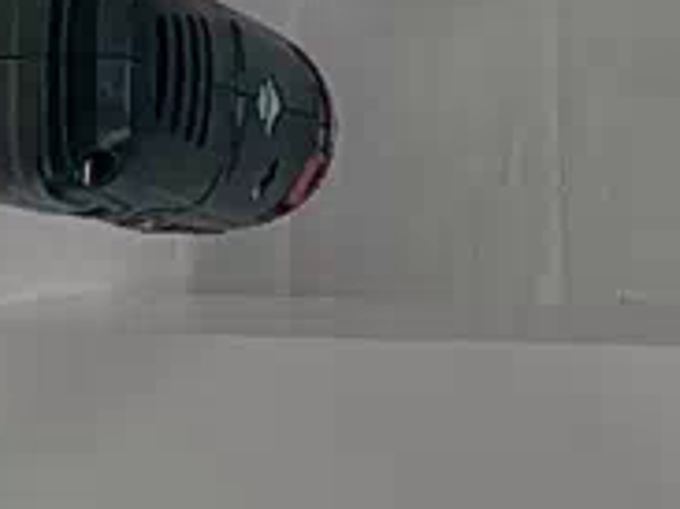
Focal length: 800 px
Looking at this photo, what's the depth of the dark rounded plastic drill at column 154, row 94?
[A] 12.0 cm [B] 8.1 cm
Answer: A
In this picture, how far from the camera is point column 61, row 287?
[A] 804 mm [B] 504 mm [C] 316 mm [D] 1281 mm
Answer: B
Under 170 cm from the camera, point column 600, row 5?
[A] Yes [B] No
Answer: A
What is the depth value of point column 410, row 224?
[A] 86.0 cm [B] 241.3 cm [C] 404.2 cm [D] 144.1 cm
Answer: A
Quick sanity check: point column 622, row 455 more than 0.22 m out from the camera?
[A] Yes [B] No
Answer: A
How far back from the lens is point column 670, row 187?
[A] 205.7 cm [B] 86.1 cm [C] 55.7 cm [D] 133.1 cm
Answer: B
